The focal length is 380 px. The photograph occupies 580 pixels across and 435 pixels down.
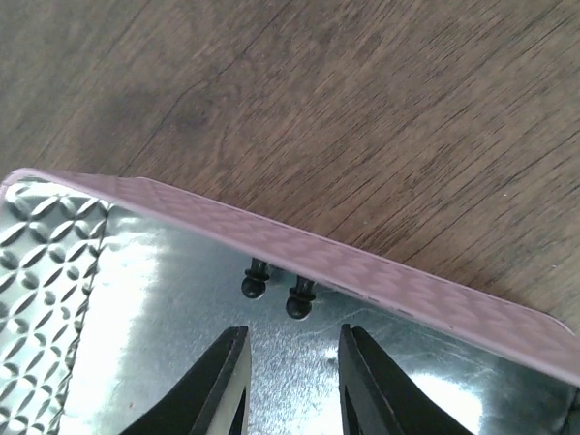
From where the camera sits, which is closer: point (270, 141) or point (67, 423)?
point (270, 141)

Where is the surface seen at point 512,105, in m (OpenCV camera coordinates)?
(0.066, -0.033, 0.112)

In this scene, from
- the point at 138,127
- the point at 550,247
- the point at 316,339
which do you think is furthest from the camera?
the point at 138,127

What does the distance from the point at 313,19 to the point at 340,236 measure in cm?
7.6

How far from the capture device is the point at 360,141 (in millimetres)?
126

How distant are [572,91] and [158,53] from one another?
0.14m

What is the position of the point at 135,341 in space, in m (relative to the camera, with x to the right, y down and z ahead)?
(-0.063, 0.051, 0.153)

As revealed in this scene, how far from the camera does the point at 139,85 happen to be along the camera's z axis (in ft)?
0.51

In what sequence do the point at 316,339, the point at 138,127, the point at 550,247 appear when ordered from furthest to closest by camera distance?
the point at 138,127 → the point at 316,339 → the point at 550,247

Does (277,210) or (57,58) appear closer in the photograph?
(277,210)

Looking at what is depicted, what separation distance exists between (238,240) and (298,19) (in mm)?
88

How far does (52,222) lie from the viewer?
0.13 meters

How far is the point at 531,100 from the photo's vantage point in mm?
110

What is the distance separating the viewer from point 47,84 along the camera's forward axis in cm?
17.1

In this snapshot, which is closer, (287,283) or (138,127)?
(287,283)

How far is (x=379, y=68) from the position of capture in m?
0.12

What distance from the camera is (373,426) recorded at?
0.218 feet

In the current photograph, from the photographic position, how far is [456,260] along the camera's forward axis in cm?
11.8

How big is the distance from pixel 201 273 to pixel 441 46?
0.11 metres

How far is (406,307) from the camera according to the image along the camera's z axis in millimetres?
78

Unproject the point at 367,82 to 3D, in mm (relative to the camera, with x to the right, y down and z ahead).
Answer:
(26, -45, 125)

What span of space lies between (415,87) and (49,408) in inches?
7.49

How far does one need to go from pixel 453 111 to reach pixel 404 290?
0.06 metres
